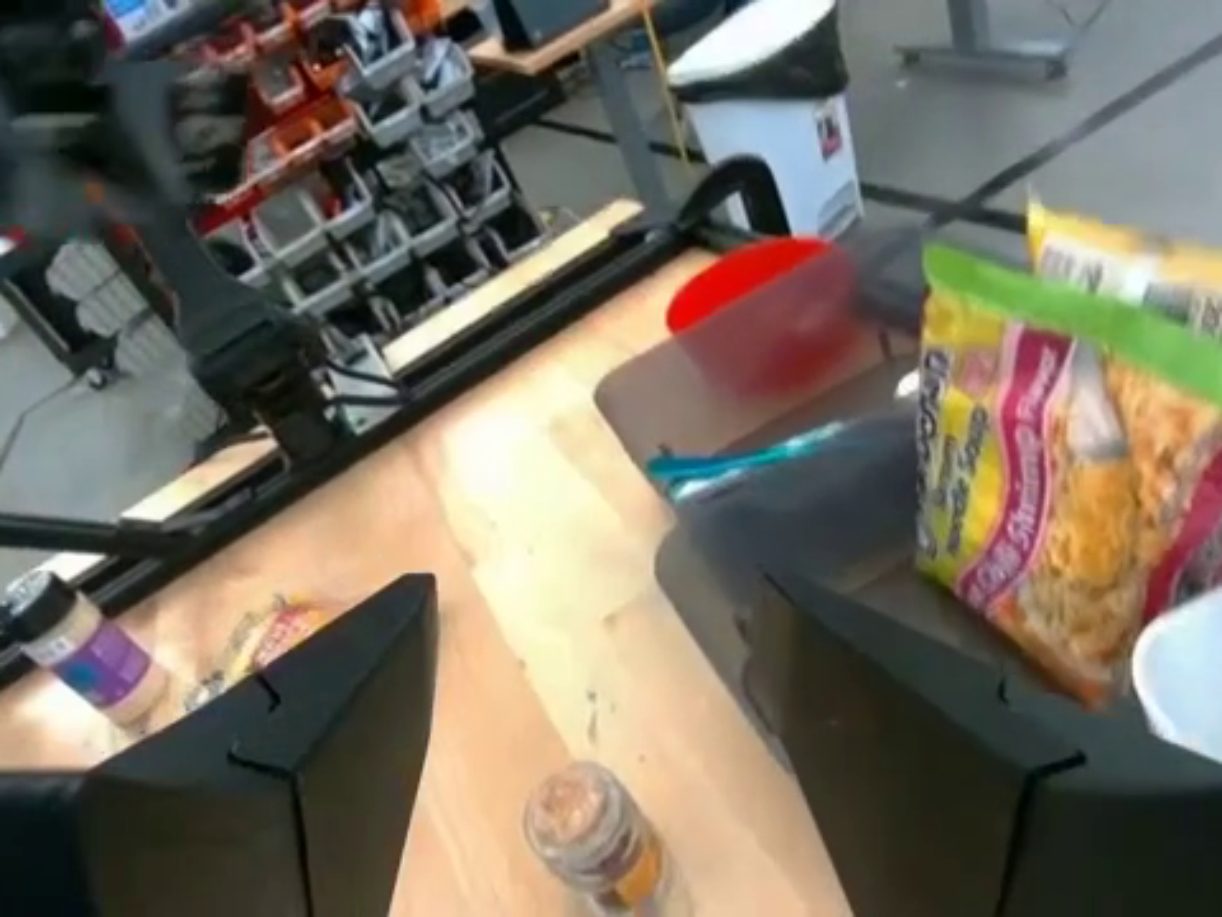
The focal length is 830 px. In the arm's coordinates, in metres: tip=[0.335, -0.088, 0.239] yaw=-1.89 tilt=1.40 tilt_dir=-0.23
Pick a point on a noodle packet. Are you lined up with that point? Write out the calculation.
Noodle packet: pixel (1098, 416)
Going straight down, the gripper lands: below the image
Offset right in the image ~ 0.126 m
Offset up in the image ~ 0.131 m
Image right, in the arm's axes = (cos(yaw), sin(yaw)) = (cos(-1.89), sin(-1.89)) = (-0.314, -0.949)
Image up, in the arm's axes = (-sin(yaw), cos(yaw)) = (0.949, -0.314)
Move = offset right * image right + offset up * image up = 0.126 * (-0.314, -0.949) + 0.131 * (0.949, -0.314) = (0.085, -0.161) m
Target = tip + move = (0.335, -0.088) + (0.085, -0.161) = (0.420, -0.249) m
Distance to move = sqrt(0.085**2 + (-0.161)**2) = 0.182 m
Lined up (within 0.02 m)? 0.182 >= 0.02, so no
